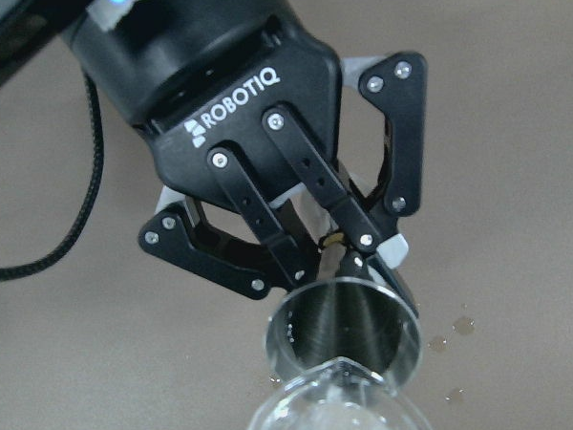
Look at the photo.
For the point at (336, 62) and the point at (216, 247), which is farther from the camera? Return JSON.
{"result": "point at (216, 247)"}
Depth estimate for the point at (135, 240), please. I need it in meters. Round it. Return JSON.
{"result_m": 0.36}
Does the point at (6, 40) appear deeper in the image than the point at (167, 197)? Return JSON.
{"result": false}
Tell me how far it is between the point at (135, 240) and the point at (336, 62). I need it in meters. Round it. Return JSON.
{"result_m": 0.26}
depth from camera for the point at (563, 99)
I need it in meters. Round it. Return JSON.
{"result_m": 0.30}
How much distance separates the camera from the point at (525, 73) in meters? Round it. Return JSON.
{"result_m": 0.31}
